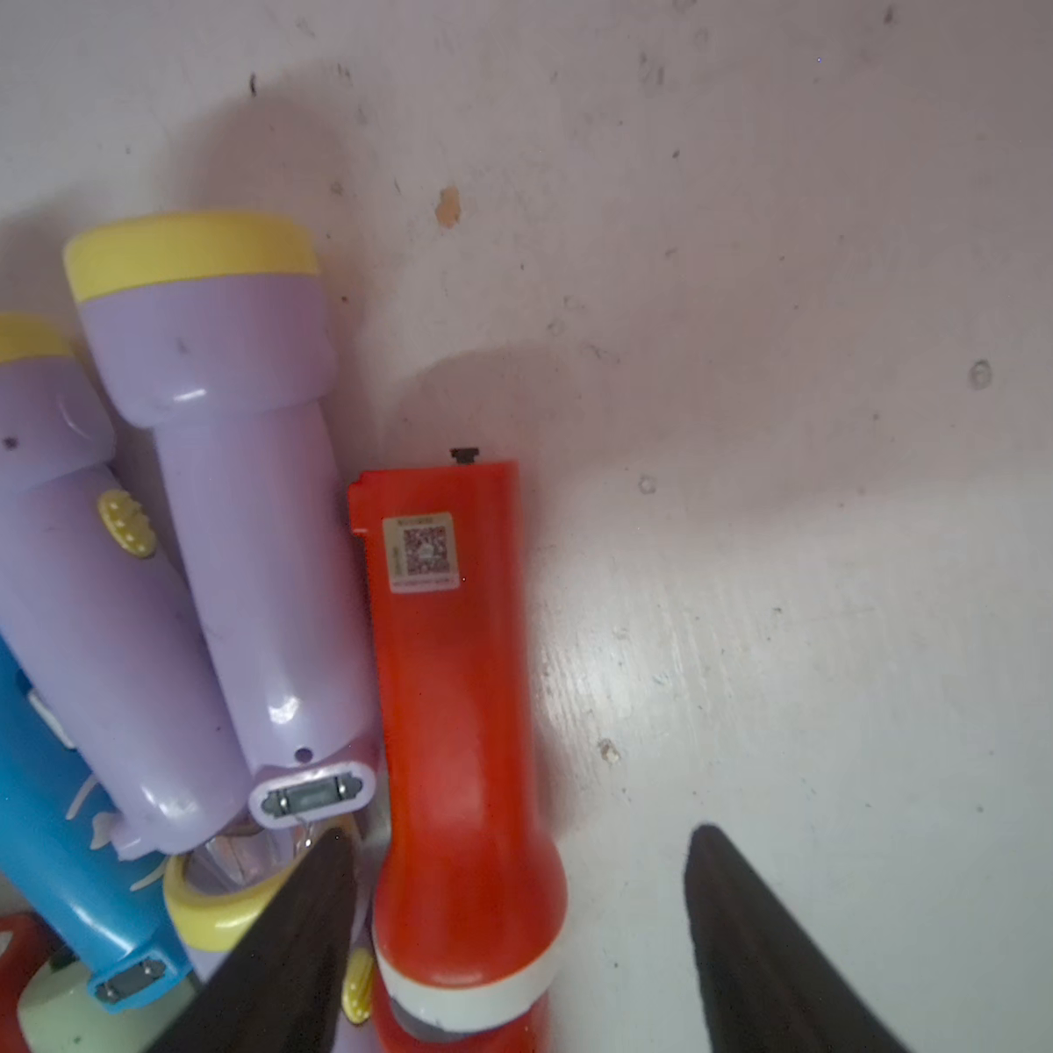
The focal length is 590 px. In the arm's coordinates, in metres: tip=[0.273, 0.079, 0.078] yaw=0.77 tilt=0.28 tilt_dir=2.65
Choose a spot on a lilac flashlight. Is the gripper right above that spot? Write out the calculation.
Lilac flashlight: pixel (249, 546)
Going straight down, the gripper lands at: (548, 676)
Offset right in the image ≈ -0.061 m
Offset up in the image ≈ 0.041 m
Image right, in the arm's axes = (cos(yaw), sin(yaw)) = (cos(0.77), sin(0.77)) = (0.718, 0.696)
Image up, in the arm's axes = (-sin(yaw), cos(yaw)) = (-0.696, 0.718)
Move = offset right × image right + offset up × image up = -0.061 × (0.718, 0.696) + 0.041 × (-0.696, 0.718) = (-0.072, -0.013) m
Target = tip + move = (0.273, 0.079) + (-0.072, -0.013) = (0.201, 0.066) m
Length of the move = √((-0.072)² + (-0.013)²) = 0.073 m
Lined up (within 0.02 m)? 0.073 ≥ 0.02, so no
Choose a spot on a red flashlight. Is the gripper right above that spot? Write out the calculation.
Red flashlight: pixel (450, 693)
Going straight down, the gripper lands at: (548, 676)
Offset right in the image ≈ -0.019 m
Offset up in the image ≈ 0.012 m, after correcting for the viewing angle (in raw pixels, the point is below the landing spot)
Image right, in the arm's axes = (cos(yaw), sin(yaw)) = (cos(0.77), sin(0.77)) = (0.718, 0.696)
Image up, in the arm's axes = (-sin(yaw), cos(yaw)) = (-0.696, 0.718)
Move = offset right × image right + offset up × image up = -0.019 × (0.718, 0.696) + 0.012 × (-0.696, 0.718) = (-0.022, -0.005) m
Target = tip + move = (0.273, 0.079) + (-0.022, -0.005) = (0.251, 0.074) m
Length of the move = √((-0.022)² + (-0.005)²) = 0.023 m
Lined up (within 0.02 m)? 0.023 ≥ 0.02, so no
